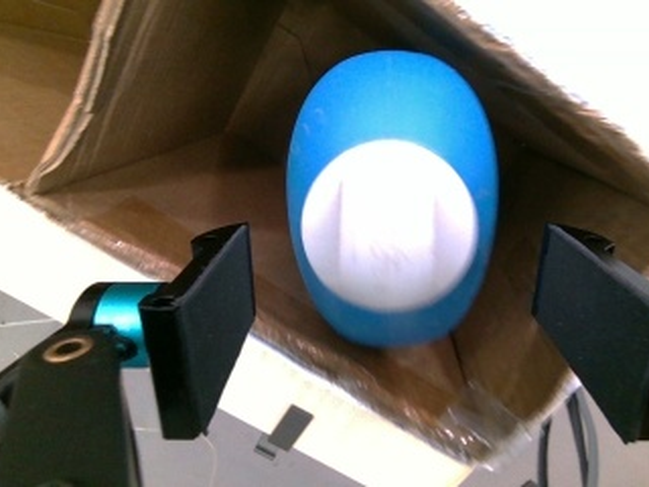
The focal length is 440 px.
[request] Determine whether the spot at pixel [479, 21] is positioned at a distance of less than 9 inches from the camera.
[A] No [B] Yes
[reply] [B]
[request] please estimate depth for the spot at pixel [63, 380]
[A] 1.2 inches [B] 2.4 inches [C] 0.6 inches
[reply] [B]
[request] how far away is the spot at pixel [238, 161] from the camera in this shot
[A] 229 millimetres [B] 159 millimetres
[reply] [A]
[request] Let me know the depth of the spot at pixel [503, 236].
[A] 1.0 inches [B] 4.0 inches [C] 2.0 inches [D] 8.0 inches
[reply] [D]
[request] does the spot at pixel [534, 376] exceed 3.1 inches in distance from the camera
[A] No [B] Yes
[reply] [B]
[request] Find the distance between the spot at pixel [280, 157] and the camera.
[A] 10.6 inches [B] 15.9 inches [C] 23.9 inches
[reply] [A]
